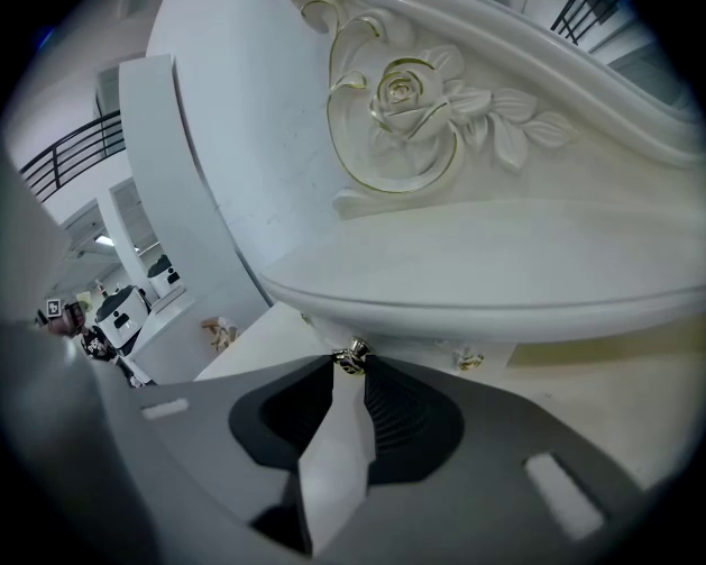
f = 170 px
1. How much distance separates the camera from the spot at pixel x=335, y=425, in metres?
0.098 metres
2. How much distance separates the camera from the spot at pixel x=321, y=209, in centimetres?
28.2 centimetres
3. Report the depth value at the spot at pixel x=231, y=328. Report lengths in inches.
16.5 inches
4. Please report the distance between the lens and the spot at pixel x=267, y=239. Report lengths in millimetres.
454 millimetres
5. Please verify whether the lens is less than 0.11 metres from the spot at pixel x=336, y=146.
nope
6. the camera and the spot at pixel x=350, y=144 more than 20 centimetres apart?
nope
